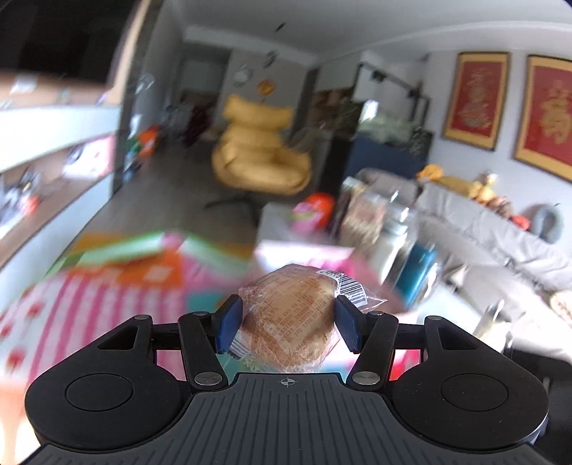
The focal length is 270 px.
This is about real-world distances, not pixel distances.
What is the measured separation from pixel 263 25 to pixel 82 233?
4426 millimetres

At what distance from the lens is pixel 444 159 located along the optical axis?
2.26 metres

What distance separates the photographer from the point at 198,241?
51.2cm

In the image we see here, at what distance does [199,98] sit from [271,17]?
2500mm

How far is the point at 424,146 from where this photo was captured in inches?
94.83

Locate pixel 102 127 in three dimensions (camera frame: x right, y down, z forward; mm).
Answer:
(-1221, -710, 1341)

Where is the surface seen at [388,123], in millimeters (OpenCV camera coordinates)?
(969, -1074, 2283)

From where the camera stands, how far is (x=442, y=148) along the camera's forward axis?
228.3cm

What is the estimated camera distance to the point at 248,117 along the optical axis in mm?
2210

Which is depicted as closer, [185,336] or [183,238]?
[185,336]

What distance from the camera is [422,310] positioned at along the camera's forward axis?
71.2 centimetres

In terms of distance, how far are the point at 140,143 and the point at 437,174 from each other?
9.609ft

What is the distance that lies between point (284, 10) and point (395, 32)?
5.361 ft

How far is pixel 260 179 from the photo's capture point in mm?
1842

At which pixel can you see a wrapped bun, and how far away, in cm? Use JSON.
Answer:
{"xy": [291, 318], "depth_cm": 12.5}

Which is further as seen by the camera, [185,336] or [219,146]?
[219,146]

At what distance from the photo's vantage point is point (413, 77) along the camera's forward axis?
2831mm

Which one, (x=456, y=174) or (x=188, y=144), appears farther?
(x=188, y=144)
